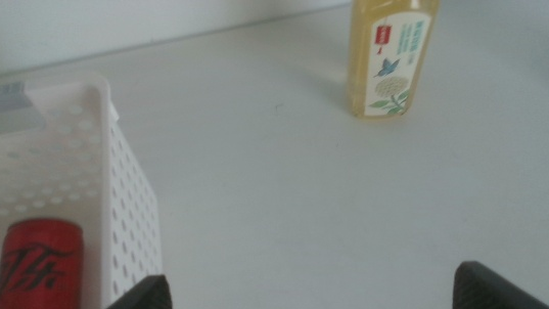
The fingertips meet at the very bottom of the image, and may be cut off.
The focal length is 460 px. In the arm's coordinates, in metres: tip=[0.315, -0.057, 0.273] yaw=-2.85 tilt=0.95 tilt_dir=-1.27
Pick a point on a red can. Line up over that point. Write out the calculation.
Red can: pixel (36, 290)
Spot straight below the gripper: below the image
Error right in the image ~ -0.191 m
Error up in the image ~ 0.077 m
Image right, in the arm's axes = (cos(yaw), sin(yaw)) = (cos(-2.85), sin(-2.85)) = (-0.958, -0.287)
Image up, in the arm's axes = (-sin(yaw), cos(yaw)) = (0.287, -0.958)
Move = error right * image right + error up * image up = -0.191 * (-0.958, -0.287) + 0.077 * (0.287, -0.958) = (0.205, -0.019) m
Target = tip + move = (0.315, -0.057) + (0.205, -0.019) = (0.520, -0.076) m
Distance to move = sqrt(0.205**2 + (-0.019)**2) = 0.206 m
Lined up before moving (within 0.02 m)? 0.206 >= 0.02, so no
